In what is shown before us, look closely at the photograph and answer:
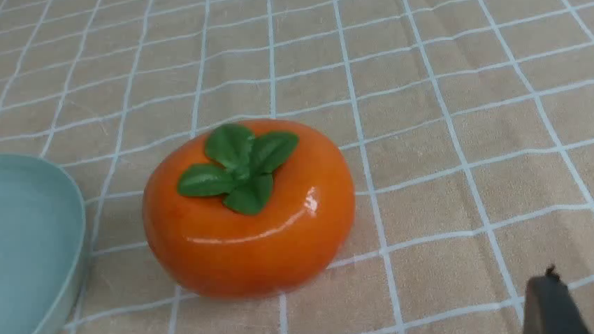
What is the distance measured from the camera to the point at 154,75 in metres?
0.449

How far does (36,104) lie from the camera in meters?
0.461

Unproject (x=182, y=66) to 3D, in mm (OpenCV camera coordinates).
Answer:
(-78, -69, 447)

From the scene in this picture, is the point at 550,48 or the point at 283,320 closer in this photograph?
the point at 283,320

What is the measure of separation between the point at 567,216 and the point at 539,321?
196mm

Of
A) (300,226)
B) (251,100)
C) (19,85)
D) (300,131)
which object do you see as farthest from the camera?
(19,85)

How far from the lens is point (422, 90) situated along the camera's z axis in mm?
360

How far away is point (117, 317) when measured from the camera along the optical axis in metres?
0.300

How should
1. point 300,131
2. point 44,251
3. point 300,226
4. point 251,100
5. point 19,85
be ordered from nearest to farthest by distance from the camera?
1. point 300,226
2. point 300,131
3. point 44,251
4. point 251,100
5. point 19,85

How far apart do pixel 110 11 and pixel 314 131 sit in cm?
32.6

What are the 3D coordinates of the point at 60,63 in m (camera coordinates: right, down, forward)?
(-0.174, -0.077, 0.497)

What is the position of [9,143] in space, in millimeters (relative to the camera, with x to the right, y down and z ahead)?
(-183, -15, 432)

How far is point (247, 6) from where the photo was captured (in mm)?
488

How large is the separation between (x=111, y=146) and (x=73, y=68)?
0.375 ft

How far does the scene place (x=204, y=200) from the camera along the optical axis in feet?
0.847

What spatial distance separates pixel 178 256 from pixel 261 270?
0.110 feet

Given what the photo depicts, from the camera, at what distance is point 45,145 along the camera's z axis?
16.53 inches

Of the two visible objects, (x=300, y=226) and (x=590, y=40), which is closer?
(x=300, y=226)

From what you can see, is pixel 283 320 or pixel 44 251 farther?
pixel 44 251

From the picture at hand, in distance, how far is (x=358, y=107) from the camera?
0.364 m

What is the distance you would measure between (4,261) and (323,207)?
184mm

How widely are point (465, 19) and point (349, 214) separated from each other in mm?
196

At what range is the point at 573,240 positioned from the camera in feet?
0.854
